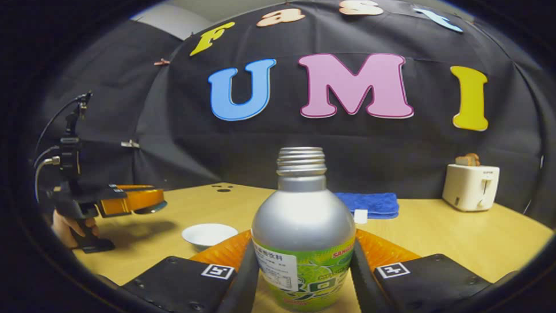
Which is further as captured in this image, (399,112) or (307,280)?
(399,112)

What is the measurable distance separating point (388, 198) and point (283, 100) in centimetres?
47.5

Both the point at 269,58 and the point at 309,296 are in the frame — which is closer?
the point at 309,296

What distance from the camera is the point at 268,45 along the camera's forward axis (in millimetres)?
578

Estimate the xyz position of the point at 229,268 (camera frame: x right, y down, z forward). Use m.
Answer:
(-0.028, 0.066, 0.076)

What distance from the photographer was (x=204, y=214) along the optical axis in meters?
0.465

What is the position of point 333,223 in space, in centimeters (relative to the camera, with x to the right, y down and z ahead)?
(3.0, 4.2, 9.1)

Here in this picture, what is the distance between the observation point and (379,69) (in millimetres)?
431

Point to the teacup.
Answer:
(209, 233)

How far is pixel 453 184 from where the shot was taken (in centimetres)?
33.3

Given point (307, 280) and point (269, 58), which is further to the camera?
point (269, 58)

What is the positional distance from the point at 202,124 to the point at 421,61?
0.846 metres

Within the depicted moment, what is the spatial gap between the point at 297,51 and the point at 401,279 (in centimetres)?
68.3

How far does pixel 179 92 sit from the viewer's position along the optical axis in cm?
74.7

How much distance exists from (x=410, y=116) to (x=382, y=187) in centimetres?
26.5

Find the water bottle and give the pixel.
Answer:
(303, 226)

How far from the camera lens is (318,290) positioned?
3.56 inches

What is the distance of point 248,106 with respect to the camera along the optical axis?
623mm

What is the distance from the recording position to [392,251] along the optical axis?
3.21 inches
